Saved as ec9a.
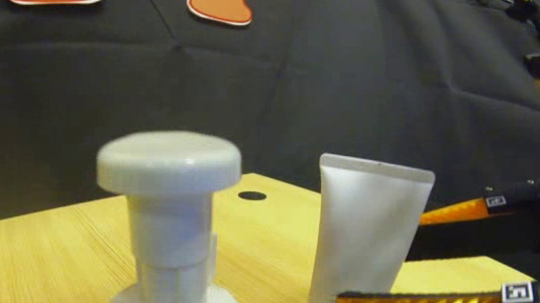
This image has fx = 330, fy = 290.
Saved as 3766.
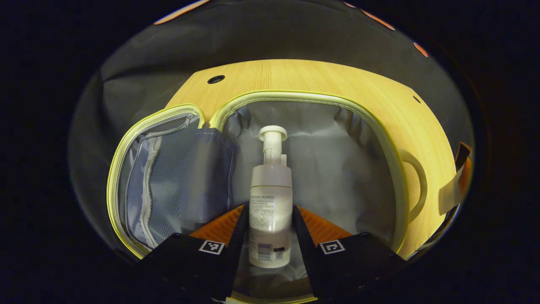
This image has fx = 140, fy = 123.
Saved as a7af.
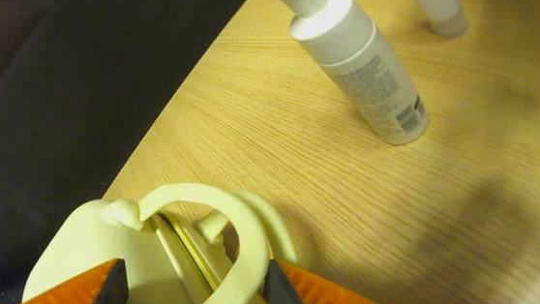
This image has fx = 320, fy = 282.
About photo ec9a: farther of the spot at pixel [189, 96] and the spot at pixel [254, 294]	spot at pixel [189, 96]
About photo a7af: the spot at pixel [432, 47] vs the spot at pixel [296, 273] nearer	spot at pixel [296, 273]
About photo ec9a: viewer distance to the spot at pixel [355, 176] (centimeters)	15.7
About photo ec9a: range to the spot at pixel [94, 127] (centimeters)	48.4
